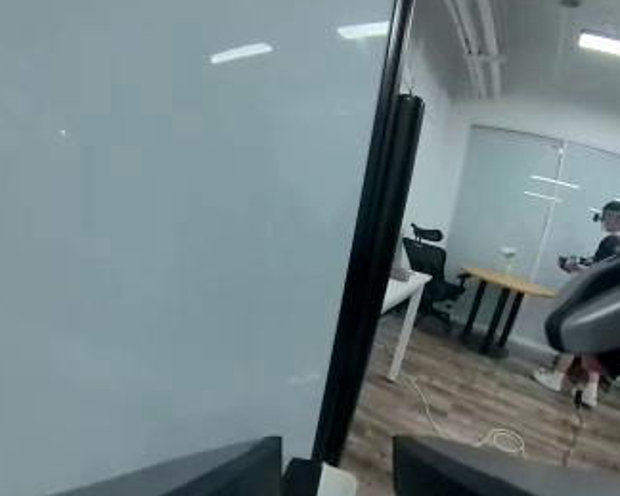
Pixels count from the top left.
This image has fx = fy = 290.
Prompt: the depth at the spot at x=494, y=209?
A. 7.3m
B. 1.9m
C. 3.0m
D. 4.7m
Response: C. 3.0m

Prompt: nearer the camera? the spot at x=287, y=370 or the spot at x=527, y=372
A. the spot at x=287, y=370
B. the spot at x=527, y=372
Response: A. the spot at x=287, y=370

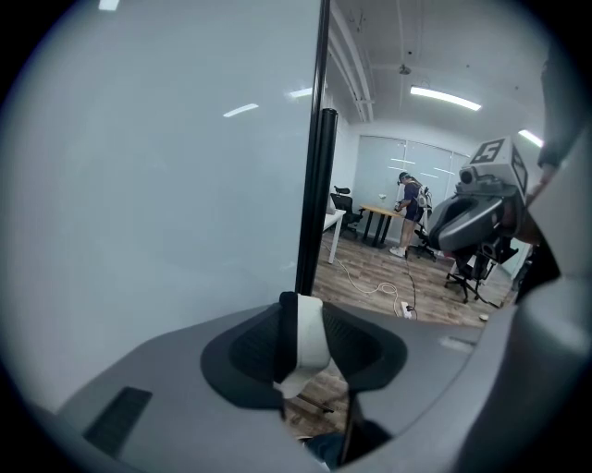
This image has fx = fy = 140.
Prompt: nearer the camera? the spot at x=363, y=231 or the spot at x=182, y=189
A. the spot at x=182, y=189
B. the spot at x=363, y=231
Response: A. the spot at x=182, y=189

